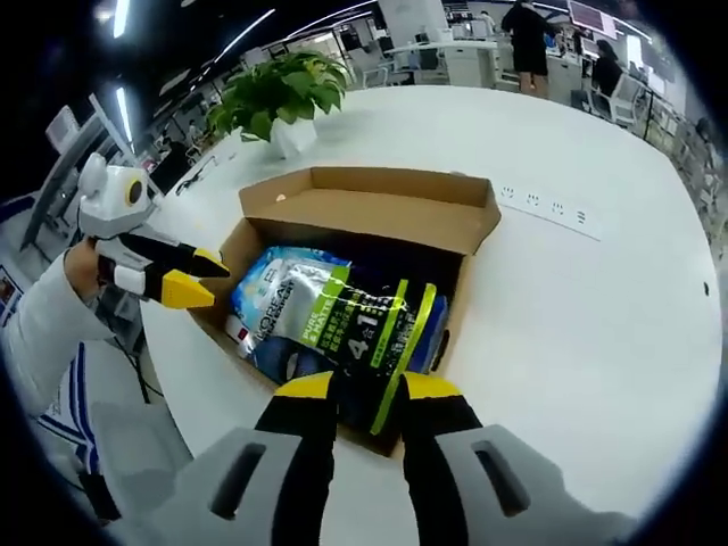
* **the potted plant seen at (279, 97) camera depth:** 0.412 m
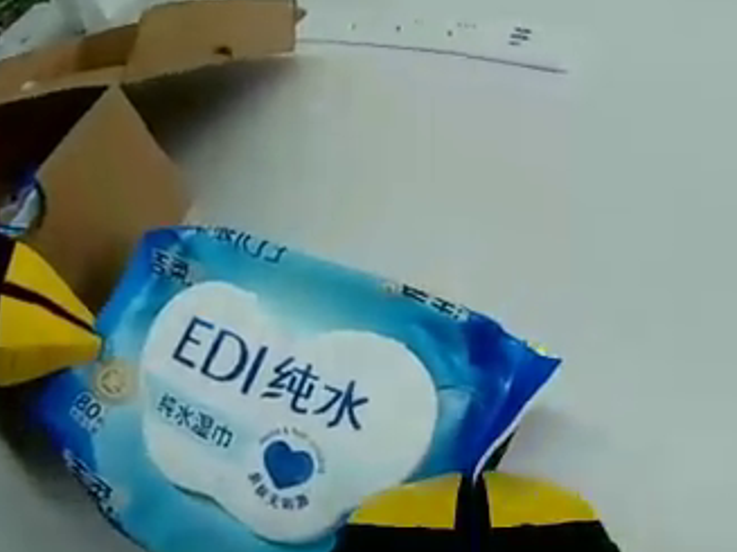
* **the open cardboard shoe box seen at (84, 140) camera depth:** 0.186 m
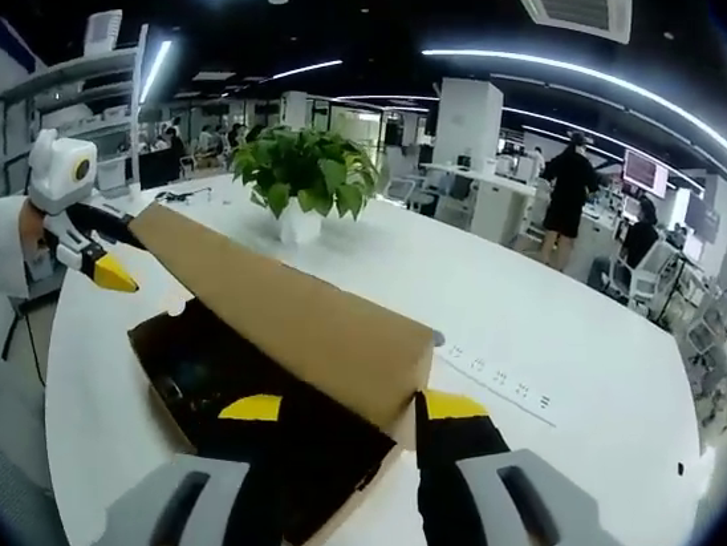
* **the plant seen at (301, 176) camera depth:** 0.581 m
